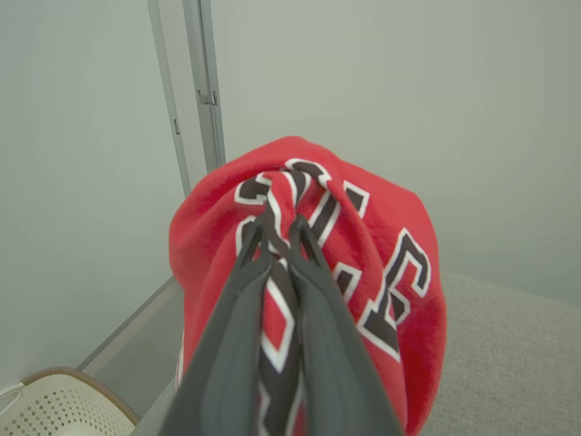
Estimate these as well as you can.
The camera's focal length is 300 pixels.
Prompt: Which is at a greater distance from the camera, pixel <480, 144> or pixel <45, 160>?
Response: pixel <480, 144>

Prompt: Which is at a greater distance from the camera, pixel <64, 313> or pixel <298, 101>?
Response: pixel <298, 101>

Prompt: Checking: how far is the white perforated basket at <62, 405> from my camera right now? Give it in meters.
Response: about 0.483 metres

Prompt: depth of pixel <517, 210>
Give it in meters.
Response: about 0.570 metres

